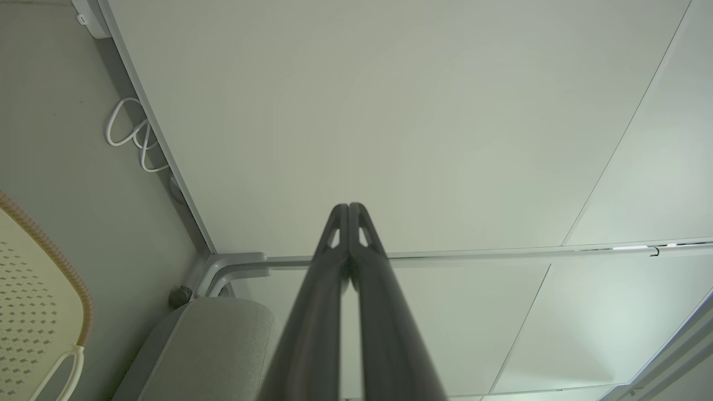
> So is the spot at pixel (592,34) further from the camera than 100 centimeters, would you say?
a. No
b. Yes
a
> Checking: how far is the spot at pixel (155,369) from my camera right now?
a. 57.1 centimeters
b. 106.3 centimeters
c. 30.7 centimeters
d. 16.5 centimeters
a
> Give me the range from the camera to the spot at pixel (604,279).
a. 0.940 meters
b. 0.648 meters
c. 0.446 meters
a
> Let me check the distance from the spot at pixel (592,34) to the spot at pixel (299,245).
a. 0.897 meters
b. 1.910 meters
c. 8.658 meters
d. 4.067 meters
a
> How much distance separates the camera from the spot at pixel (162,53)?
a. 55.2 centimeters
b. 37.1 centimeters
a
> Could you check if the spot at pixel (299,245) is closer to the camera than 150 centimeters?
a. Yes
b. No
a
